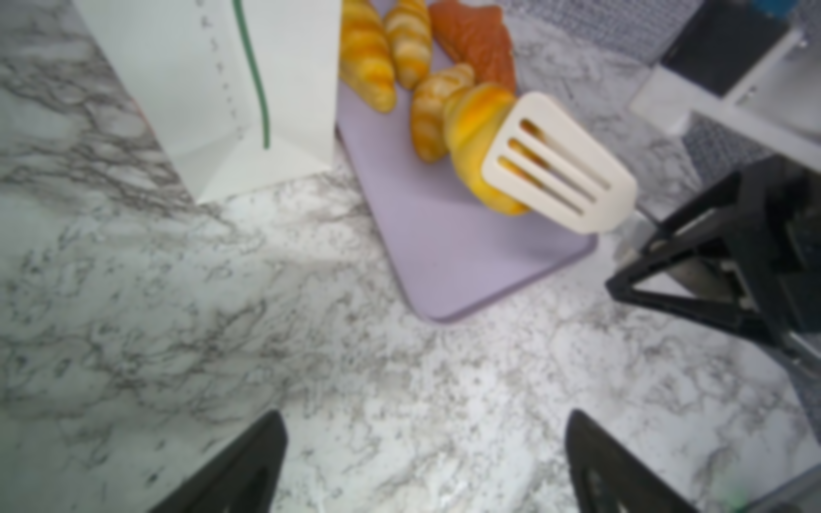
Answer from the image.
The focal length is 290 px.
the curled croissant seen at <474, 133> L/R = right
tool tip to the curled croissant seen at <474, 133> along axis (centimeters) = 13.4
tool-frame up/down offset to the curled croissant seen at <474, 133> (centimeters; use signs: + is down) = -7.5
